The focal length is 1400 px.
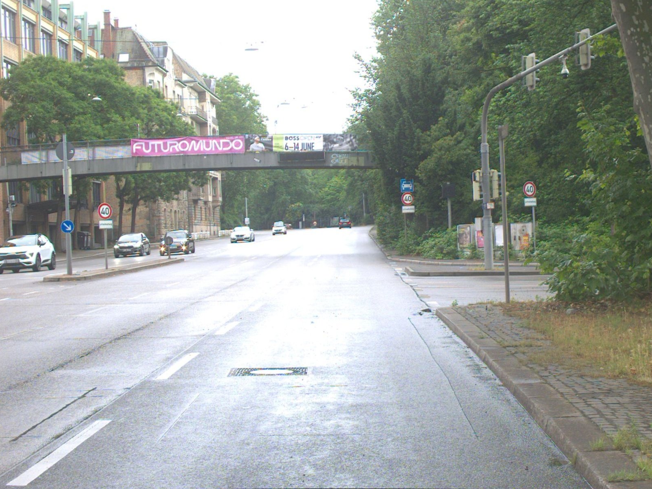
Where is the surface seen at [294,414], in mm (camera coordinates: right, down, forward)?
(-262, 1385, 11457)

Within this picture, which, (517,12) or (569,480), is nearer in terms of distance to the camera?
(569,480)

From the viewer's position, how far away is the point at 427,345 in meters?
17.6

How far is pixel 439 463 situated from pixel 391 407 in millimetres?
2686

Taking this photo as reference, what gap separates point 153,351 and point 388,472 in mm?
9105

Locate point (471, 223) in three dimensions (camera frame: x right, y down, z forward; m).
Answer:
(5.96, -0.86, 57.10)

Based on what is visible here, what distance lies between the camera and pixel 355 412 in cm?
1154

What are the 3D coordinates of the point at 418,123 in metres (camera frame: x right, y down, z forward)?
(4.20, -5.46, 63.22)

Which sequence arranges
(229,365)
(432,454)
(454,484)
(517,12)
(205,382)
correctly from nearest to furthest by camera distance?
(454,484) < (432,454) < (205,382) < (229,365) < (517,12)

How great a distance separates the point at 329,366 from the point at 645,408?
5.39m

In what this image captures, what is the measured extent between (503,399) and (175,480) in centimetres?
449

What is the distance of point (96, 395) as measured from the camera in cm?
1280

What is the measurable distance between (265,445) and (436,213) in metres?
52.7

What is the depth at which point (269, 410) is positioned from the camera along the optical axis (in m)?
11.7

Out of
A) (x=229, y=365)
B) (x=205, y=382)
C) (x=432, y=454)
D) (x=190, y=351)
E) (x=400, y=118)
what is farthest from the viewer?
(x=400, y=118)

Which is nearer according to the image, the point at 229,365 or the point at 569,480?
the point at 569,480

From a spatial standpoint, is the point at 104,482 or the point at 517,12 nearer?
the point at 104,482

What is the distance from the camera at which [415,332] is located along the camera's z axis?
64.5ft

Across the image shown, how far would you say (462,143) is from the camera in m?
60.2

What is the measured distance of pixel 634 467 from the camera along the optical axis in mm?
8248

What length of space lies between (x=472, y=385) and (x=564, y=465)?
426cm

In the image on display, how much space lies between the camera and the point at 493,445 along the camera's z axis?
9679 millimetres

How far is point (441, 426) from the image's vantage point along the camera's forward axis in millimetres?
10733
